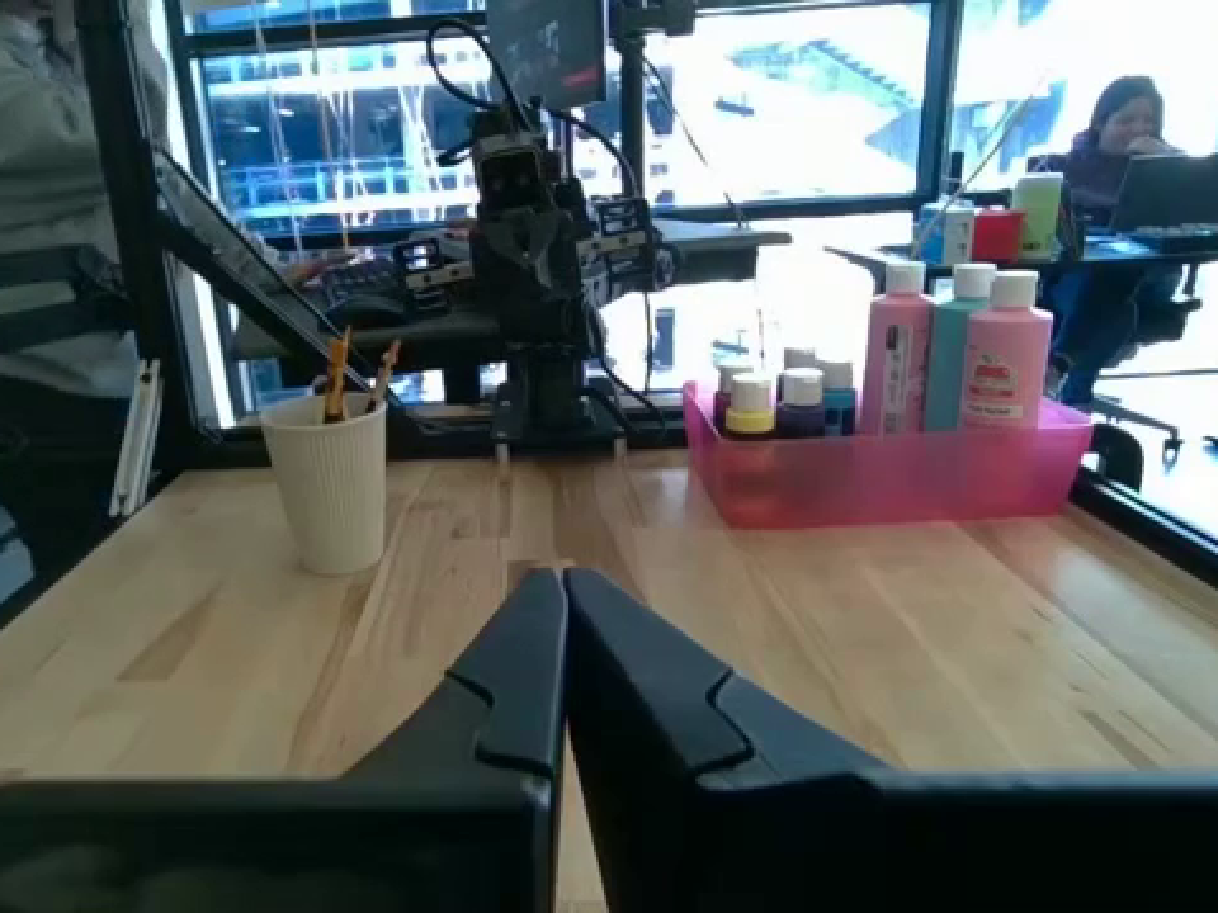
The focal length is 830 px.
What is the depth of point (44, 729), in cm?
41.0
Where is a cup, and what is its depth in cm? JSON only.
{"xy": [331, 460], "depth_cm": 51.7}
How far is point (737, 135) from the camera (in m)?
3.52
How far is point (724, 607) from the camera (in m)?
0.48
